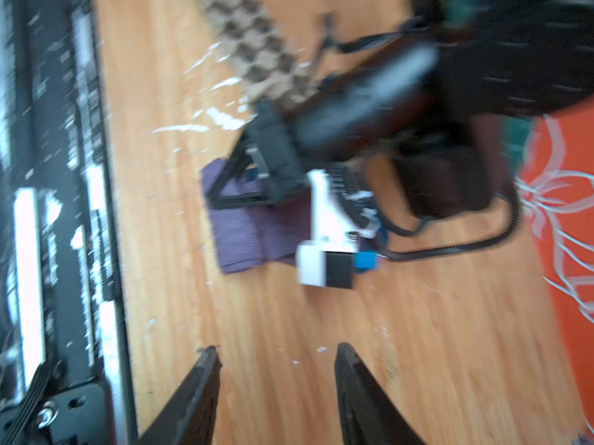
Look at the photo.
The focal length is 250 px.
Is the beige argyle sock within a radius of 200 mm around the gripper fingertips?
no

